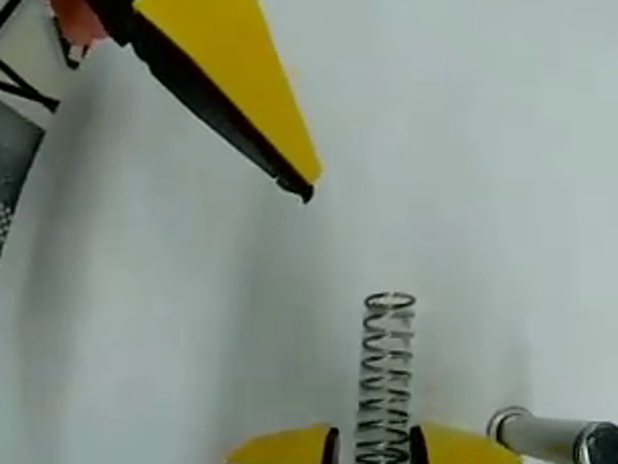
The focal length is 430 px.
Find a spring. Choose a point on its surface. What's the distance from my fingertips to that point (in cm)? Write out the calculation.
Where the fingertips would meet: pixel (371, 439), depth ≈ 12.5 cm
Spring: pixel (390, 311), depth ≈ 13.5 cm
Ahead = object depth − fingertip depth = 13.5 − 12.5 = 1.0 cm
Right of the fingertips ≈ 0.6 cm
Down from the fingertips ≈ -4.0 cm
Straight-line distance = √(ahead² + right² + down²) = √(1.0² + 0.6² + (-4.0)²) = 4.2 cm
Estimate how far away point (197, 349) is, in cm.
13.4
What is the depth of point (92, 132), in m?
0.17
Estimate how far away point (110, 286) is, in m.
0.14
